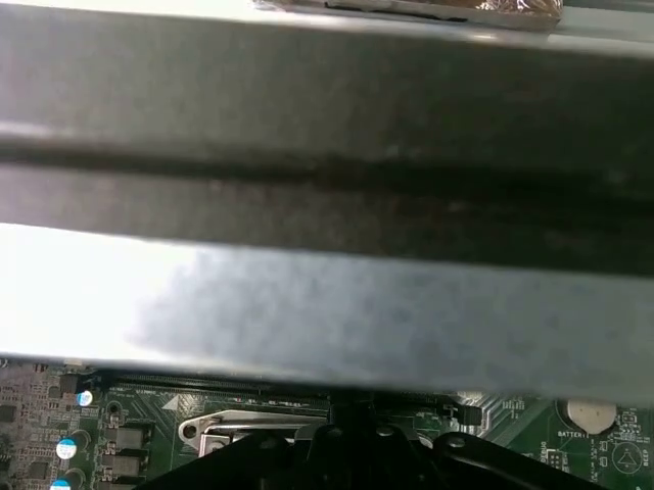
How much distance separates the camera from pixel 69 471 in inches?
6.22

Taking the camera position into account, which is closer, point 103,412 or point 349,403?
point 103,412

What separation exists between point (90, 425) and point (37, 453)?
0.91 inches

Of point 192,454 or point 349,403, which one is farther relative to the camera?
point 349,403

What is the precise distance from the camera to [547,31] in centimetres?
20.8

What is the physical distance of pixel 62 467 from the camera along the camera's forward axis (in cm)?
16.0

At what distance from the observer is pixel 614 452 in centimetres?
16.4

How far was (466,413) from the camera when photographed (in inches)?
5.92

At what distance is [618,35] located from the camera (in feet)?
0.687

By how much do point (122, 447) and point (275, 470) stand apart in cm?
6.6

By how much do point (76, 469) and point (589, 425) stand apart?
205 mm

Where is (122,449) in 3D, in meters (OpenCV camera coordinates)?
(-0.079, 0.079, 0.157)

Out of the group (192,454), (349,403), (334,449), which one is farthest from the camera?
(349,403)

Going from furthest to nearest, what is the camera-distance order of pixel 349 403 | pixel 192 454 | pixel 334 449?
pixel 349 403, pixel 192 454, pixel 334 449

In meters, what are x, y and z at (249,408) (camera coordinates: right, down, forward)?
(-0.030, 0.064, 0.163)

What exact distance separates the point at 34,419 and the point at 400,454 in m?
0.145

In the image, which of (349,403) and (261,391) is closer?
(261,391)

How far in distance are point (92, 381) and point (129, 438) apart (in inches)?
1.04

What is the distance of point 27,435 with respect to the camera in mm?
161

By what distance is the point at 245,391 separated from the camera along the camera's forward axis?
164mm

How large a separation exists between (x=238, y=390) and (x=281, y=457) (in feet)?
0.110

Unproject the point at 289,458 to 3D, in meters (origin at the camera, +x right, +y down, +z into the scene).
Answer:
(-0.012, 0.074, 0.143)

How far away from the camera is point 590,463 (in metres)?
0.164
